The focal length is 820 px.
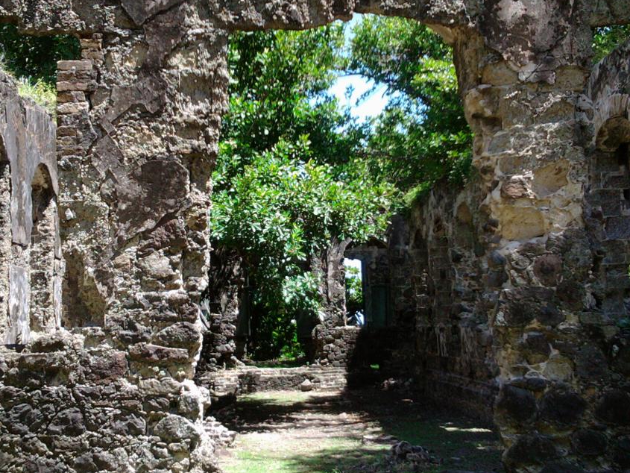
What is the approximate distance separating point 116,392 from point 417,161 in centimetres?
666

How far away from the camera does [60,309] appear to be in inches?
499

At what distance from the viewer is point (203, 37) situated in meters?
5.81

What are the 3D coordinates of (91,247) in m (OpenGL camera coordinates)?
(-1.55, -0.07, -5.62)

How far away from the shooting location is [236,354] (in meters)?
18.3

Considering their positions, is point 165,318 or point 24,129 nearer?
point 165,318

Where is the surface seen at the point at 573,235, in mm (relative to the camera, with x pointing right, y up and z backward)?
(1843, 8, -5901)

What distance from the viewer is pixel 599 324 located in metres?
5.76

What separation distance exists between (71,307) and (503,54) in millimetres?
3625

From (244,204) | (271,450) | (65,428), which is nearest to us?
(65,428)

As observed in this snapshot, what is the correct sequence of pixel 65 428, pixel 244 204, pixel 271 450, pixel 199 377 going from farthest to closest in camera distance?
pixel 199 377 → pixel 244 204 → pixel 271 450 → pixel 65 428

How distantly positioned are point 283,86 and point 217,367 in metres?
5.48

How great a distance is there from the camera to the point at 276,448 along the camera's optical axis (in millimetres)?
8658

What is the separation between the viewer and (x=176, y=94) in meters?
5.76

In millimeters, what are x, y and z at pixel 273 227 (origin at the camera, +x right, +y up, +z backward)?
(-516, 108, -10278)

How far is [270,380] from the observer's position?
52.5 ft

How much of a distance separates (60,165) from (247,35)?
8270 mm

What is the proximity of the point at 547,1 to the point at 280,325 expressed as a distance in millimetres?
15548

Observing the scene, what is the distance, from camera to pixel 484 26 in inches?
238

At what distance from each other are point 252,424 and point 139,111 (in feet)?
20.9

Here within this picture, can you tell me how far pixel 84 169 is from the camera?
5648 mm

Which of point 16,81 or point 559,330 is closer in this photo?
point 559,330
